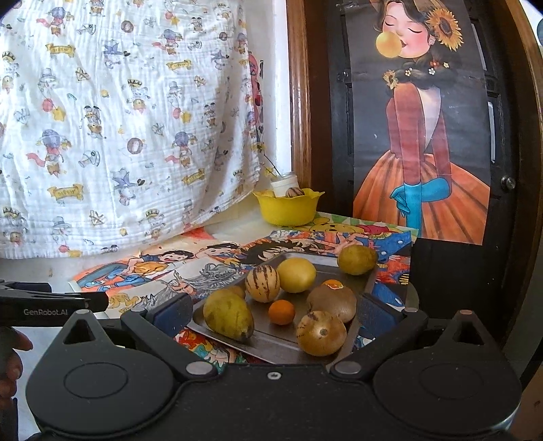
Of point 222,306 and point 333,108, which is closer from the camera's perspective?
point 222,306

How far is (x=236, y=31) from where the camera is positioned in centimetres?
61.2

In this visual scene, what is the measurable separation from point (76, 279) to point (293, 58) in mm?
969

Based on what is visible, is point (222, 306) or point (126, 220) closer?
point (222, 306)

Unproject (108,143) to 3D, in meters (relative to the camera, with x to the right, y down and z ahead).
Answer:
(-0.322, -0.176, 0.394)

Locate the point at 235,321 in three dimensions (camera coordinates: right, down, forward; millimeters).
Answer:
(-41, 91, 254)

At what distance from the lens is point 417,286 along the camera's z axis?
0.985 meters

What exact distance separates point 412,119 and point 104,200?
3.447ft

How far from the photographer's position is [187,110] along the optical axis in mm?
528

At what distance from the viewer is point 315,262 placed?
49.7 cm

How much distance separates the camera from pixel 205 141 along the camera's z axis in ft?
1.943

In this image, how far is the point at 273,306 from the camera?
30.9 centimetres

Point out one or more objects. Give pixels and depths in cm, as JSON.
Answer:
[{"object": "girl", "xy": [424, 136], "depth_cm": 82.5}, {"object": "kiwi", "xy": [332, 301], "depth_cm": 28.1}, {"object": "greenish round fruit", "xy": [357, 260], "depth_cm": 41.0}, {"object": "yellow bowl", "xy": [288, 208], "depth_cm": 72.7}, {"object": "lemon", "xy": [296, 275], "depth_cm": 37.0}, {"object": "yellow-green pear", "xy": [229, 314], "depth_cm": 25.9}]

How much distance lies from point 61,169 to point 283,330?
458 millimetres

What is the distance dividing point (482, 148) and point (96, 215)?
1.242 metres

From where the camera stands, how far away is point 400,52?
76.2 centimetres

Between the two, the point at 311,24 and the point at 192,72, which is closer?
the point at 192,72

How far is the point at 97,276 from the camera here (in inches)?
15.65
